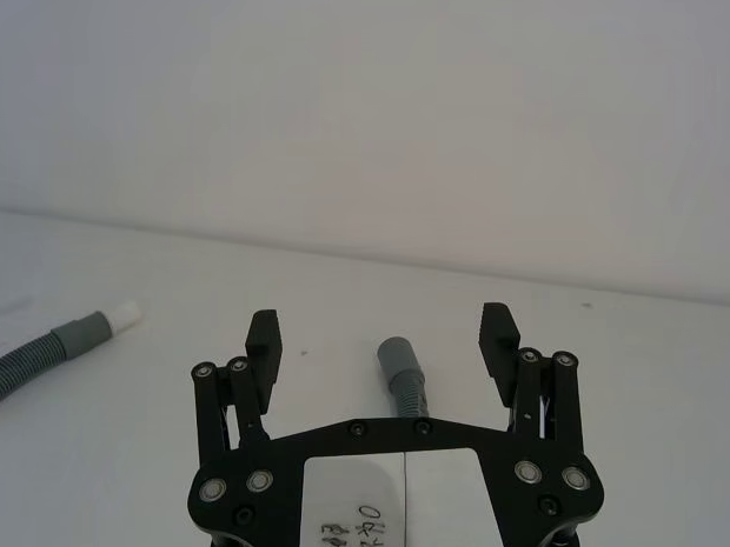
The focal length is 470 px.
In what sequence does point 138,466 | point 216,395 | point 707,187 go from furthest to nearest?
point 707,187 > point 138,466 > point 216,395

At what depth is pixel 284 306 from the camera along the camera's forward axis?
1.299 feet

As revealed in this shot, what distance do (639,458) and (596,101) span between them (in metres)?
0.262

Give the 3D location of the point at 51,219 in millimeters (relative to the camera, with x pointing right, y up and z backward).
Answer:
(-353, 61, -514)

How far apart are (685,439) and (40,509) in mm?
388

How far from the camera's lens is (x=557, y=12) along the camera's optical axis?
33.5 cm

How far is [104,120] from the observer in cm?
44.4

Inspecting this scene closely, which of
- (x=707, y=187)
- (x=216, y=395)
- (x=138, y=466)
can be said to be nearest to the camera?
(x=216, y=395)

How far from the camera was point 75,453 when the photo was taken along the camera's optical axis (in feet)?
0.899

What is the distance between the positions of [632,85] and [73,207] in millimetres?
557

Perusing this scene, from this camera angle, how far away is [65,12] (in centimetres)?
39.2

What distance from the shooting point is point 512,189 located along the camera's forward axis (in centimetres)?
41.4

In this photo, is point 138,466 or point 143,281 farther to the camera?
point 143,281

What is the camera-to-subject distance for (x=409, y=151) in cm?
41.0

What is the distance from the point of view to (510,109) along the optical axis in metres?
0.377

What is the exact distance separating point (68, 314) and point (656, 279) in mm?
525

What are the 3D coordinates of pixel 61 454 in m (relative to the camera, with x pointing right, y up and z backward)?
(-0.181, -0.109, -0.273)

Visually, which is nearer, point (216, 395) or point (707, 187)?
point (216, 395)

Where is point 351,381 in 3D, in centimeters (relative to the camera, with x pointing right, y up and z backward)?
(-1.0, -7.7, -32.8)

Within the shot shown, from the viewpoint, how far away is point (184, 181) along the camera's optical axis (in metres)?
0.468

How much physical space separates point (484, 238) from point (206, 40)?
11.92 inches

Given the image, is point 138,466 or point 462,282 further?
point 462,282

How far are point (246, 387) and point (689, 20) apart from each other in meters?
0.388
